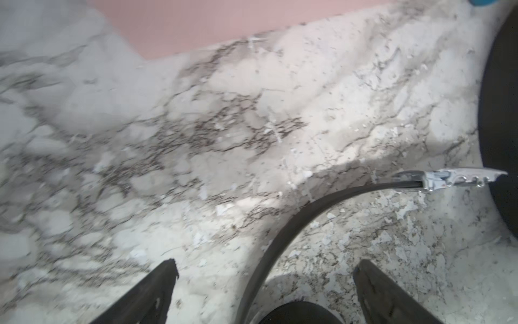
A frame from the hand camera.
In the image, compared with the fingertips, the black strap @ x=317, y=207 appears higher.
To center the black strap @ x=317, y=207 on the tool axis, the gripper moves 5.8cm right and 3.4cm down.
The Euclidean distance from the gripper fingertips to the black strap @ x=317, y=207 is 11.1cm.
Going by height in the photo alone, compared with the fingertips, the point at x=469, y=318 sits lower.
